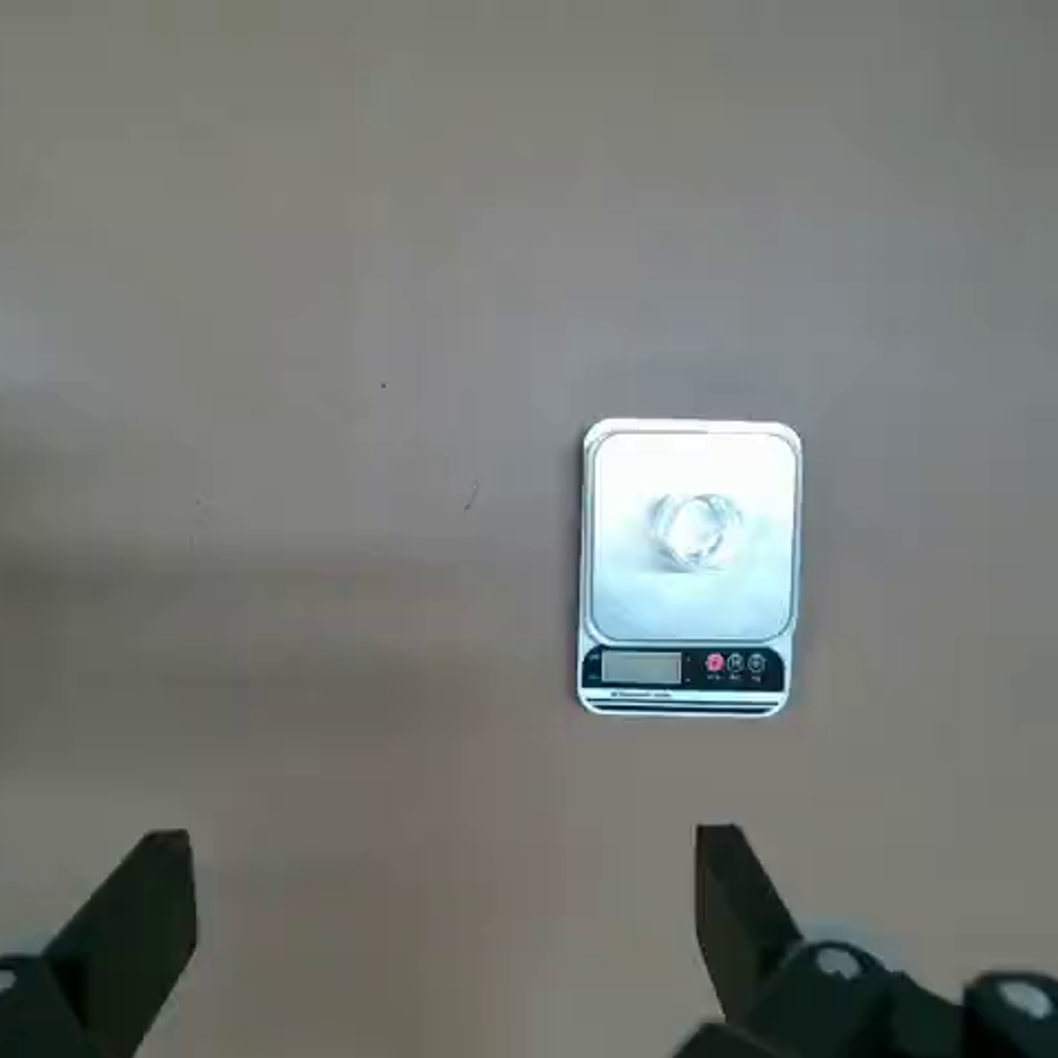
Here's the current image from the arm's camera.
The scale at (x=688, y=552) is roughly 0.143 m across.
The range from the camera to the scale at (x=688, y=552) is 0.564 m.
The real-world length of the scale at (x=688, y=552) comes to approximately 0.202 m.
